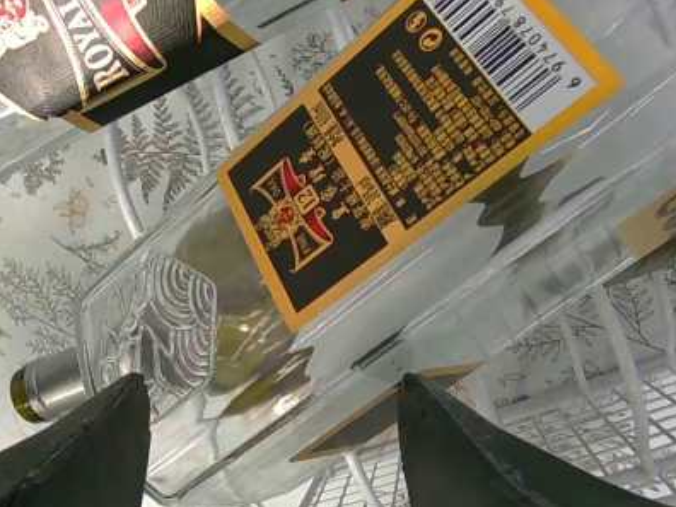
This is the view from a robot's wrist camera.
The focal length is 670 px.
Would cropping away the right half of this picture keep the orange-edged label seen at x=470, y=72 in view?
no
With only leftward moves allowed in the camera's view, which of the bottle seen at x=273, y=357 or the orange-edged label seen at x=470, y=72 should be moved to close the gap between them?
the orange-edged label
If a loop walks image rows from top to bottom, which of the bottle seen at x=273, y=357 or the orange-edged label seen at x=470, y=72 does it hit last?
the bottle
